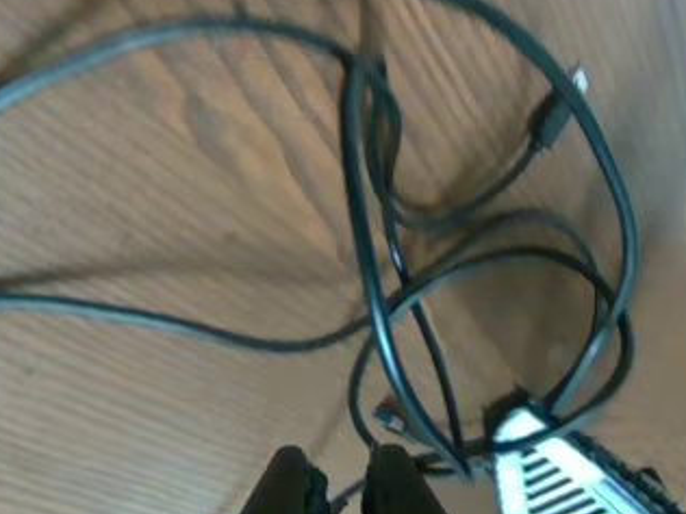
(1) So how far away from us is the spot at pixel <268, 341> in this picture? Use a full sentence.
Solution: From the lens, the spot at pixel <268, 341> is about 0.284 metres away.
(2) Which of the spot at pixel <550, 450> and the spot at pixel <476, 94> is the camera farther from? Use a full sentence.
Solution: Of the spot at pixel <550, 450> and the spot at pixel <476, 94>, the one sitting further away is the spot at pixel <476, 94>.
(3) I'd like the distance from the camera to the spot at pixel <669, 311>. Use a full sentence.
Solution: The depth of the spot at pixel <669, 311> is 0.535 metres.
(4) the depth at the spot at pixel <556, 458>? Use a full sentence.
Solution: The scene depth at the spot at pixel <556, 458> is 0.237 metres.
(5) What's the as-the-crow-flies distance from the spot at pixel <387, 122> to the spot at pixel <268, 341>? Use a full sentence.
Solution: Measured in 3D, the distance from the spot at pixel <387, 122> to the spot at pixel <268, 341> is 0.099 metres.
